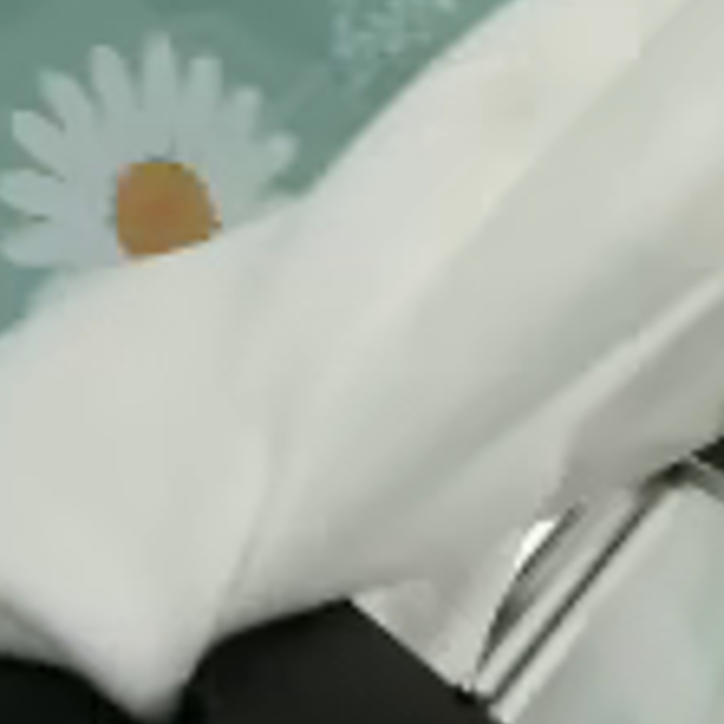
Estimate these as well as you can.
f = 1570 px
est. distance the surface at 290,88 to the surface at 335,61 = 0.023 m
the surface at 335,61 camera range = 0.582 m
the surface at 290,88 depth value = 0.570 m
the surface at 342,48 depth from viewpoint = 0.585 m
